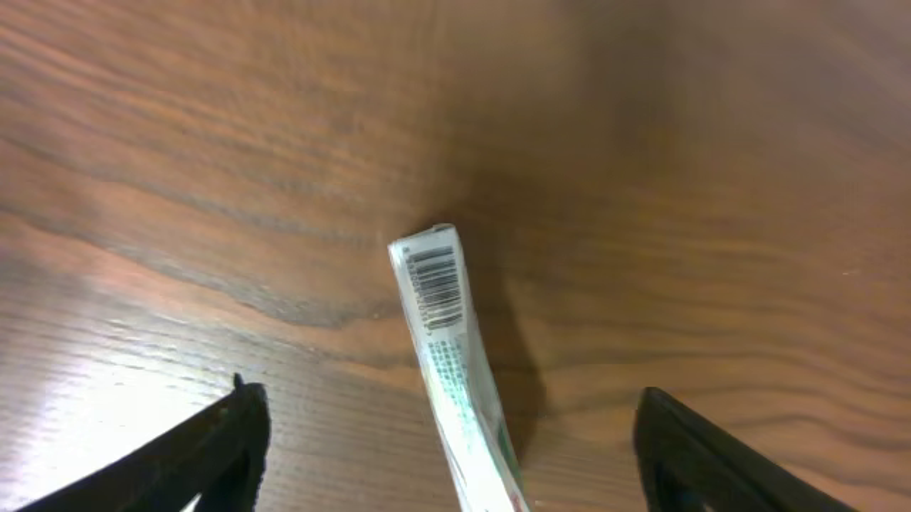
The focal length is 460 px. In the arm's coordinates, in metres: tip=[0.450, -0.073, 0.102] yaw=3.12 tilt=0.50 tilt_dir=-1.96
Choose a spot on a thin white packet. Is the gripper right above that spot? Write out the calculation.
Thin white packet: at (424, 255)
Spot straight below the gripper: (402, 342)
Gap right in the picture ≈ 0.003 m
Gap up in the picture ≈ 0.036 m
Picture right, in the arm's axes = (cos(yaw), sin(yaw)) = (cos(3.12), sin(3.12)) = (-1.000, 0.022)
Picture up, in the arm's axes = (-sin(yaw), cos(yaw)) = (-0.022, -1.000)
Move = gap right × picture right + gap up × picture up = 0.003 × (-1.000, 0.022) + 0.036 × (-0.022, -1.000) = (-0.004, -0.036) m
Target = tip + move = (0.450, -0.073) + (-0.004, -0.036) = (0.446, -0.109) m
Distance to move = √((-0.004)² + (-0.036)²) = 0.036 m
Lined up (within 0.02 m)? 0.036 ≥ 0.02, so no
